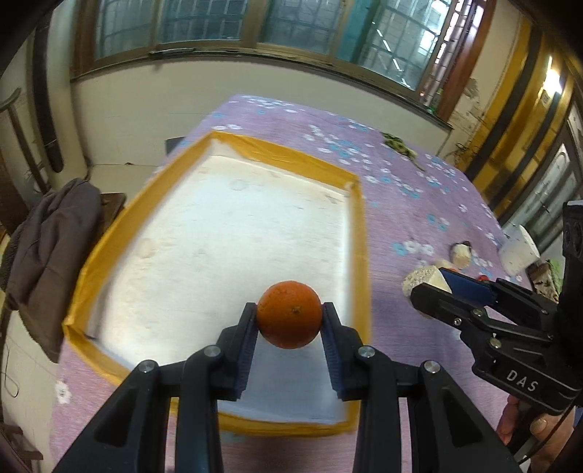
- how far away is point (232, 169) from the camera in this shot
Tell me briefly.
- The distance from the camera to point (232, 169) is 299 mm.
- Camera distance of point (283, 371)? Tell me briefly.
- The distance between the lens and point (283, 371) is 163 mm.
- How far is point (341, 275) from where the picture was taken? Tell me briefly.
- Point (341, 275) appears at a camera distance of 237 mm.
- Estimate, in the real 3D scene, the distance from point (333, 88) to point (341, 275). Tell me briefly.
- The vector from point (333, 88) to point (341, 275) has a length of 1209 mm.
